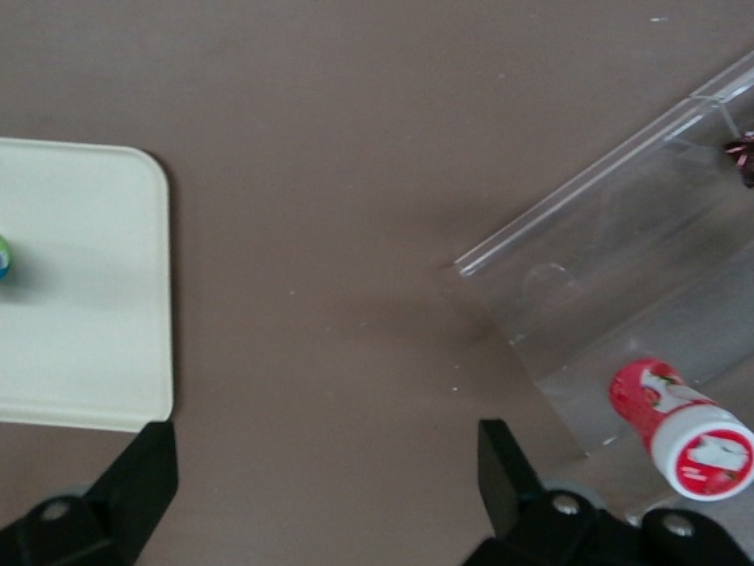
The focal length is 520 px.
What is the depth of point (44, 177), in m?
0.436
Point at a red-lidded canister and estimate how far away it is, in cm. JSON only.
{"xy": [685, 430], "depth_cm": 29.6}
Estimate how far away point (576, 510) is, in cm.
9.2
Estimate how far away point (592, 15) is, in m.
0.396
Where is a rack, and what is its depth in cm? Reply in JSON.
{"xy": [622, 287], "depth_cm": 44.9}
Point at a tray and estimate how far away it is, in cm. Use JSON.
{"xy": [75, 340], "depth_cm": 47.4}
